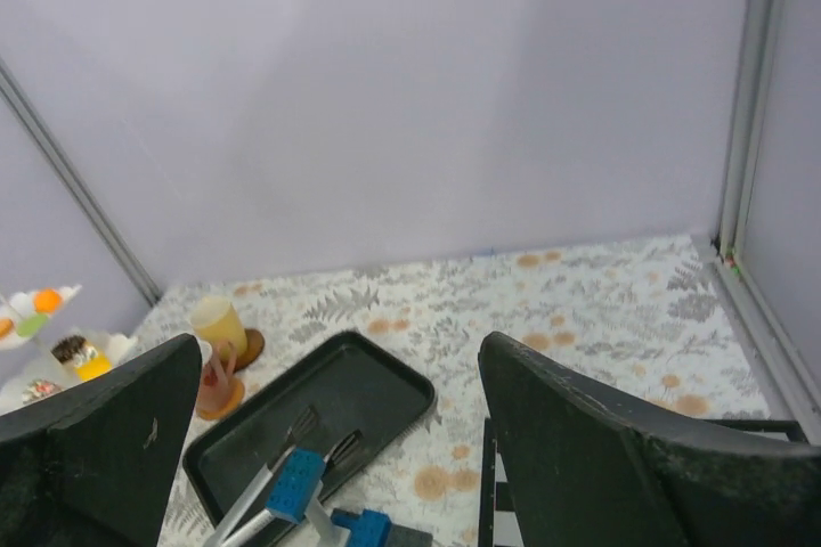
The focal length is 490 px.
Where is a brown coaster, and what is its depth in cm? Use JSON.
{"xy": [232, 405], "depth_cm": 82.4}
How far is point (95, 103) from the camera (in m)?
0.935
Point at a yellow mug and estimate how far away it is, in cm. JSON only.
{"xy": [214, 319], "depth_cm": 84.4}
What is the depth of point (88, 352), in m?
0.792
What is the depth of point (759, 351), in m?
0.605
